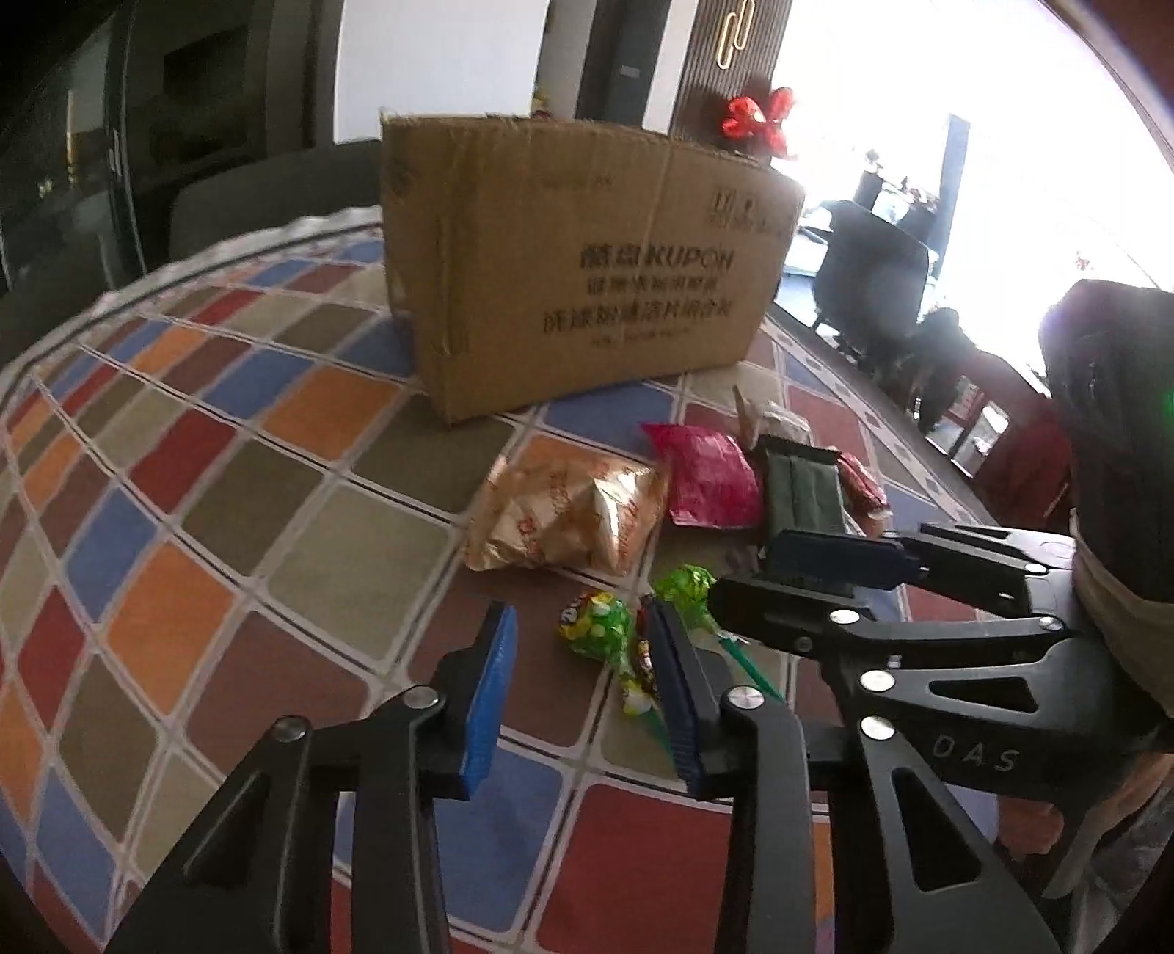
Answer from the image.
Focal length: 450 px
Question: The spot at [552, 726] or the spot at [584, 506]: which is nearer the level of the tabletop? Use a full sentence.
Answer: The one that's lower is the spot at [552, 726].

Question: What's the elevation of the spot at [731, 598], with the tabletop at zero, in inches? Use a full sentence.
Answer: The spot at [731, 598] is 2.2 in above the tabletop.

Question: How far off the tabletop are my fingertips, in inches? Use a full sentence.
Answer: The tool tip's height over the tabletop is 1.7 in.

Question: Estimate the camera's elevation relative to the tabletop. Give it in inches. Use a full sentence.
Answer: The lens's height over the tabletop is 6.4 in.

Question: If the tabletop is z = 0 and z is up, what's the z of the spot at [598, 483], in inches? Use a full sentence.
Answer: The spot at [598, 483] is 1.7 in above the tabletop.

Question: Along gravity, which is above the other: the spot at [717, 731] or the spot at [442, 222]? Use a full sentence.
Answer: The one that's higher is the spot at [442, 222].

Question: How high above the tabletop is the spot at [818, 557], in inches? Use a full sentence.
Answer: Measured up from the tabletop, the spot at [818, 557] is at 1.9 in.

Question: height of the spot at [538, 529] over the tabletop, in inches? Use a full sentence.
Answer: Measured up from the tabletop, the spot at [538, 529] is at 1.0 in.

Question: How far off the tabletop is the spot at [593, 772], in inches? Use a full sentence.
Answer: Relative to the tabletop, the height of the spot at [593, 772] is 0.0 in.

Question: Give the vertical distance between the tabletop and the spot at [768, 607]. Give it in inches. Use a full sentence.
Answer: Measured up from the tabletop, the spot at [768, 607] is at 2.5 in.

